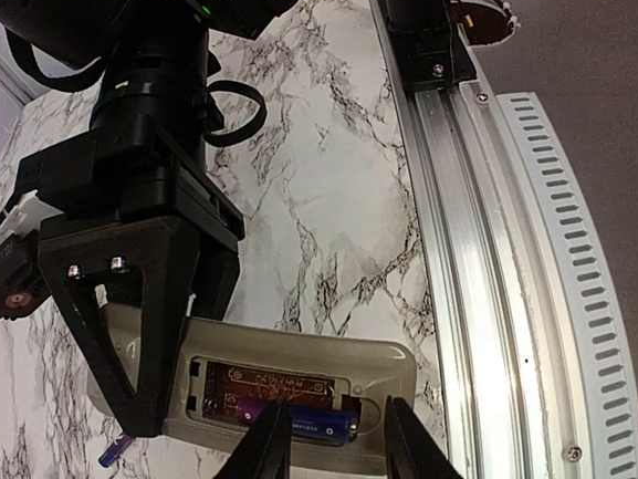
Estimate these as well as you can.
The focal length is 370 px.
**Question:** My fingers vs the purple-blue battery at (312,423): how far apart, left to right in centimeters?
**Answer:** Just about 0.8 cm to the left.

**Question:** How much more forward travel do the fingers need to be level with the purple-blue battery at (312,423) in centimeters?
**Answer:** About 0.6 cm.

